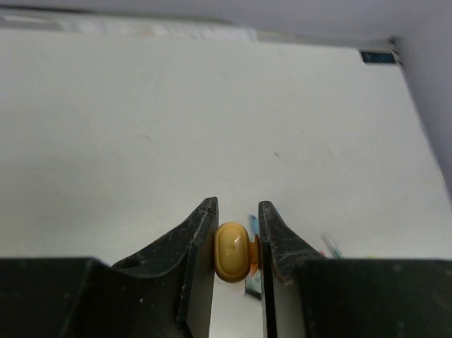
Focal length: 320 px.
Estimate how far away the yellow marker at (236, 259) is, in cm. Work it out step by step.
True span ≈ 2.4 cm
Endpoints: (235, 222), (237, 281)
Span in pixels = √((237 − 235)² + (281 − 222)²) = 59 px
Depth = focal length × true span ÷ span in pixels = 320 × 2.4 ÷ 59 = 13.0 cm
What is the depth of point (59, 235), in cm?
37.4
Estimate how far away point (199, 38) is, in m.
0.532
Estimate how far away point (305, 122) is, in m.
0.568
